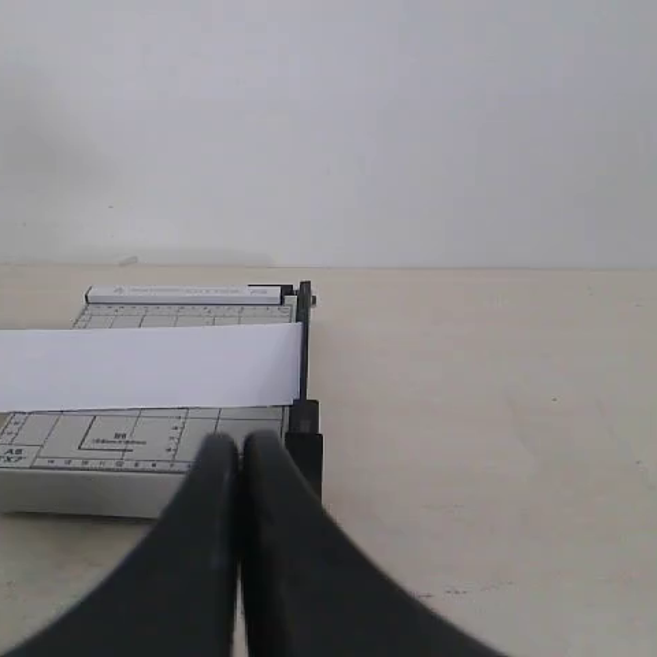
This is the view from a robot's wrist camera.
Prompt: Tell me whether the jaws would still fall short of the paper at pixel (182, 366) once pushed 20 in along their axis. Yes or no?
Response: no

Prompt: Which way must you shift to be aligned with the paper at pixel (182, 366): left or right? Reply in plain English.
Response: Relative to my fingers, the paper at pixel (182, 366) is on my left.

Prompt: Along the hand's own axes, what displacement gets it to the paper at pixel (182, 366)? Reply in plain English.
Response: Measured from the fingertips in the gripper's own frame, the paper at pixel (182, 366) lies 1.5 in left, 5.3 in down and 12.7 in forward.

